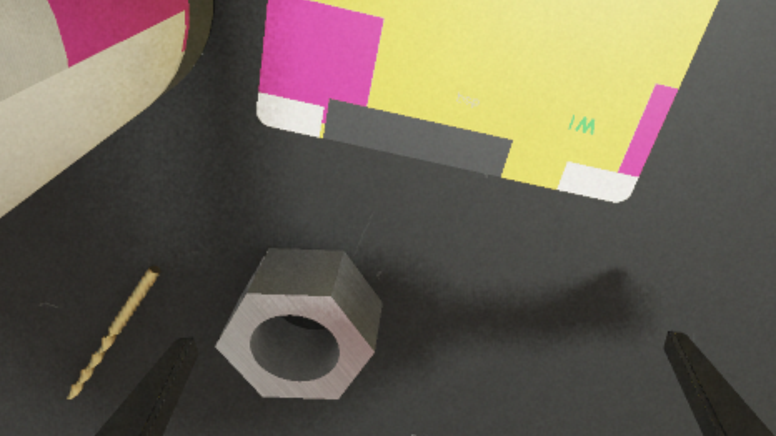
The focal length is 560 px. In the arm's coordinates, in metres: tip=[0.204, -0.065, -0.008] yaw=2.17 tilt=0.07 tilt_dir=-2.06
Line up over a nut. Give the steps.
Nut: at (297, 348)
Going straight down, the gripper lands at: (434, 269)
Offset right in the picture ≈ -0.035 m
Offset up in the picture ≈ -0.020 m
Picture right, in the arm's axes = (cos(yaw), sin(yaw)) = (cos(2.17), sin(2.17)) = (-0.564, 0.826)
Picture up, in the arm's axes = (-sin(yaw), cos(yaw)) = (-0.826, -0.564)
Move = offset right × picture right + offset up × picture up = -0.035 × (-0.564, 0.826) + (-0.020) × (-0.826, -0.564) = (0.036, -0.018) m
Target = tip + move = (0.204, -0.065) + (0.036, -0.018) = (0.240, -0.083) m
Distance to move = √(0.036² + (-0.018)²) = 0.040 m
Lined up before the move (within 0.02 m)? 0.040 ≥ 0.02, so no
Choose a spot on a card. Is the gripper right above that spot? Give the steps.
Card: at (473, 32)
Going straight down, the gripper lands at: (434, 269)
Offset right in the picture ≈ 0.008 m
Offset up in the picture ≈ 0.060 m
Picture right, in the arm's axes = (cos(yaw), sin(yaw)) = (cos(2.17), sin(2.17)) = (-0.564, 0.826)
Picture up, in the arm's axes = (-sin(yaw), cos(yaw)) = (-0.826, -0.564)
Move = offset right × picture right + offset up × picture up = 0.008 × (-0.564, 0.826) + 0.060 × (-0.826, -0.564) = (-0.054, -0.027) m
Target = tip + move = (0.204, -0.065) + (-0.054, -0.027) = (0.150, -0.092) m
Distance to move = √((-0.054)² + (-0.027)²) = 0.060 m
Lined up (within 0.02 m)? 0.060 ≥ 0.02, so no
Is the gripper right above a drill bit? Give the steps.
Drill bit: at (117, 327)
Going straight down, the gripper lands at: (434, 269)
Offset right in the picture ≈ -0.083 m
Offset up in the picture ≈ -0.017 m
Picture right, in the arm's axes = (cos(yaw), sin(yaw)) = (cos(2.17), sin(2.17)) = (-0.564, 0.826)
Picture up, in the arm's axes = (-sin(yaw), cos(yaw)) = (-0.826, -0.564)
Move = offset right × picture right + offset up × picture up = -0.083 × (-0.564, 0.826) + (-0.017) × (-0.826, -0.564) = (0.061, -0.059) m
Target = tip + move = (0.204, -0.065) + (0.061, -0.059) = (0.265, -0.124) m
Distance to move = √(0.061² + (-0.059)²) = 0.085 m
Lined up (within 0.02 m)? 0.085 ≥ 0.02, so no
